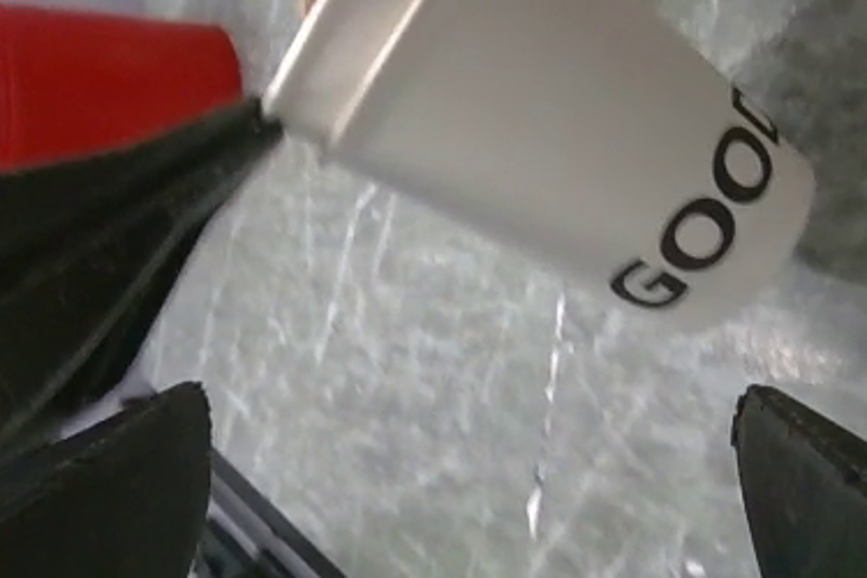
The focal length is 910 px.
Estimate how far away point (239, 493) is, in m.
0.645
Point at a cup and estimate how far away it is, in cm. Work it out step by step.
Position in the image: (525, 100)
Edges: (456, 218), (654, 14)
Apparent span = sqrt((654 - 456)^2 + (218 - 14)^2) = 284 px
True span ≈ 6.8 cm
Distance from the camera = focal length * true span / apparent span = 910 * 6.8 / 284 = 21.8 cm
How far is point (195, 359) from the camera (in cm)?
68.8
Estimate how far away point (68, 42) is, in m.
0.527
